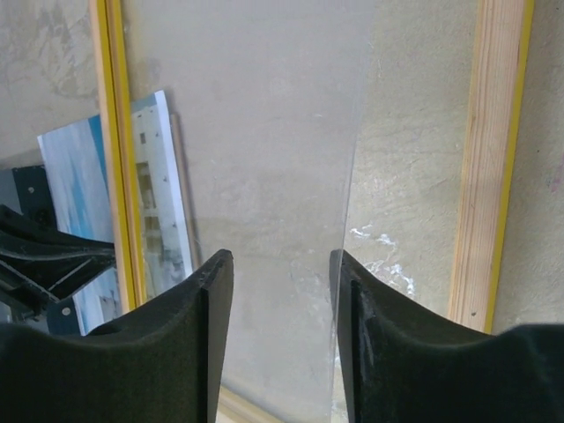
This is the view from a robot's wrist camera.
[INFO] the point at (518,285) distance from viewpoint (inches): 7.0
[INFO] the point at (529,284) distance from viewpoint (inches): 6.9
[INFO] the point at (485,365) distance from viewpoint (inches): 1.6
